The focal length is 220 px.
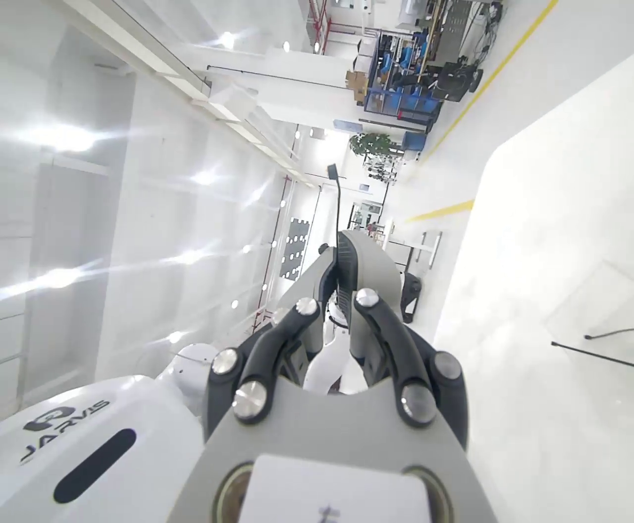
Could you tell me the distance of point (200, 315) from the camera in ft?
17.940

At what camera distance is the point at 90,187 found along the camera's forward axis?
3383 millimetres

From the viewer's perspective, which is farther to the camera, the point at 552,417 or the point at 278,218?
the point at 278,218

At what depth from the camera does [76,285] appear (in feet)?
11.154

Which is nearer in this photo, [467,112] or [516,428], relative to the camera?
[516,428]

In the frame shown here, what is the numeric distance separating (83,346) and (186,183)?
3287 millimetres

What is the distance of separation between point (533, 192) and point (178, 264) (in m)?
5.728

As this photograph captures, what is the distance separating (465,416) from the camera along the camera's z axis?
63mm

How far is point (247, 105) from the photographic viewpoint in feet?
15.366

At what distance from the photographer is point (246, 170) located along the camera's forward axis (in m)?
5.977

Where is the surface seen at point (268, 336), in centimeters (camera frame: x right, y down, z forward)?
(-2.4, 3.2, 7.7)

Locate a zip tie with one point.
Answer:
(338, 209)

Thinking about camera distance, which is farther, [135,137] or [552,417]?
[135,137]

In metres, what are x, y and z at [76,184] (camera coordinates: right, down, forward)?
(-3.807, -0.877, 3.227)

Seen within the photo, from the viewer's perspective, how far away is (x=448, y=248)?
252.1 cm

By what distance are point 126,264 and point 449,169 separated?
5538 mm

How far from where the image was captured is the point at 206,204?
5.083 meters

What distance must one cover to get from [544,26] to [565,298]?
8.593 feet
